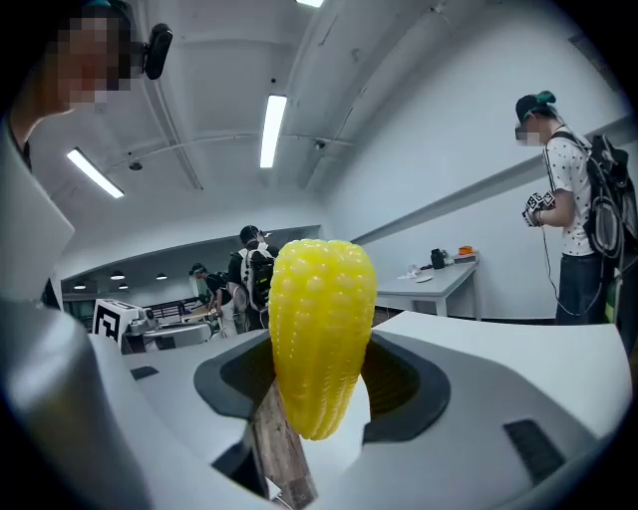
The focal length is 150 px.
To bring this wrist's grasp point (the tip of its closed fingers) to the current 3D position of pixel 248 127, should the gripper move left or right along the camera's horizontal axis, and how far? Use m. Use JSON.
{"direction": "left", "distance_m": 1.136}

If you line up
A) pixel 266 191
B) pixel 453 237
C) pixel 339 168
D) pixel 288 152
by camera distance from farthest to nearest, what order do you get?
1. pixel 266 191
2. pixel 339 168
3. pixel 288 152
4. pixel 453 237

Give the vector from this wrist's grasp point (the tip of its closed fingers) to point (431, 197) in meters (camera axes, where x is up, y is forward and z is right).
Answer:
(0.727, 1.357, 1.302)

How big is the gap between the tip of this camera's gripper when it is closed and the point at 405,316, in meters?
0.730

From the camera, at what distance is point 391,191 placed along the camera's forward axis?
1.950 metres

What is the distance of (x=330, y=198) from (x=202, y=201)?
2936 millimetres

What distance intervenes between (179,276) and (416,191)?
5.524m

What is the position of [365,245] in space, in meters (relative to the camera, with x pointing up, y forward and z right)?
(0.193, 2.873, 0.886)

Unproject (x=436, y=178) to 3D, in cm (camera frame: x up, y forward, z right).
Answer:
(86.3, 134.1, 130.4)

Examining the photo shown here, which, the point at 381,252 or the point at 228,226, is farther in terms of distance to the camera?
the point at 228,226

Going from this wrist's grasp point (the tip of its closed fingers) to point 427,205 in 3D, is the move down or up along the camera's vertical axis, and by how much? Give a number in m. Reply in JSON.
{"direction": "up", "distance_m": 0.650}

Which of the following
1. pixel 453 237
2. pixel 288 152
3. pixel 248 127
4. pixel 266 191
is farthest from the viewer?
pixel 266 191

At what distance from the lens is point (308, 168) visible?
10.211 ft

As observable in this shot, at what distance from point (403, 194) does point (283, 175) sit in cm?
257.1

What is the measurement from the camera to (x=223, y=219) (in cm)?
290.0

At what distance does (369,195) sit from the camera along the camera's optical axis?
2341 millimetres

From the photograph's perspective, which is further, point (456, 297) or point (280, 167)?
point (280, 167)

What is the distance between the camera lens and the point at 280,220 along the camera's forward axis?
336.1 centimetres

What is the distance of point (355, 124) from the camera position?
192.9 centimetres

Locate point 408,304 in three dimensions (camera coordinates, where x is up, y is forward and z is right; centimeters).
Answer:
(-78.0, 214.2, 140.3)

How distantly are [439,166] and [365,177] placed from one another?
1.231 metres

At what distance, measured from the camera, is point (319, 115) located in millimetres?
1839

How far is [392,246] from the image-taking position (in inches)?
89.70

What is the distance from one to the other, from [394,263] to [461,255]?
1.104 metres

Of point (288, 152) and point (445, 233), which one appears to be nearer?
point (445, 233)

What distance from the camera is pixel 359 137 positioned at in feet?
7.071

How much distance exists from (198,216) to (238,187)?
1.108 m
